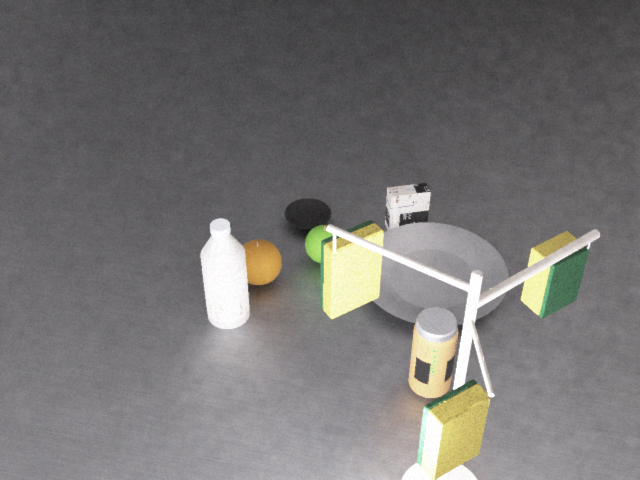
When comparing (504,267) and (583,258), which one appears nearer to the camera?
(583,258)

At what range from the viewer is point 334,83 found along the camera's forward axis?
198.5 centimetres

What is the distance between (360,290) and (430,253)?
51.6 cm

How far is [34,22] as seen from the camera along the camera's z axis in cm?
219.4

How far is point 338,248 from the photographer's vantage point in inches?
39.53

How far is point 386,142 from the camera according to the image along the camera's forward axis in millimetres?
1818

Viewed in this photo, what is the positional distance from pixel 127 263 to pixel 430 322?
0.578 meters

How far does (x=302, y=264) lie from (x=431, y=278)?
22.4cm

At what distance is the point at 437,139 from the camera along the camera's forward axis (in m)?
1.826

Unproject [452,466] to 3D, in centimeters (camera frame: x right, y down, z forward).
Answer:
(14.1, 24.1, 94.4)

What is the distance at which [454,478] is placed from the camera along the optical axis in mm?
1213

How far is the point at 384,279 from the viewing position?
1.511 meters

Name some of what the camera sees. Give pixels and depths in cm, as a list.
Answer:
- sponge (452, 429): 89.2 cm
- jar (433, 352): 125.7 cm

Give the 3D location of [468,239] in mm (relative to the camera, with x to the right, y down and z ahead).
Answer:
(263, -1, 1573)

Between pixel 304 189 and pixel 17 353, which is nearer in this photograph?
pixel 17 353

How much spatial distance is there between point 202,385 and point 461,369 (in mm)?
481

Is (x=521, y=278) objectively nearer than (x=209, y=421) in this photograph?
Yes

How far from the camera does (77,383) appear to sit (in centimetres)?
135.3
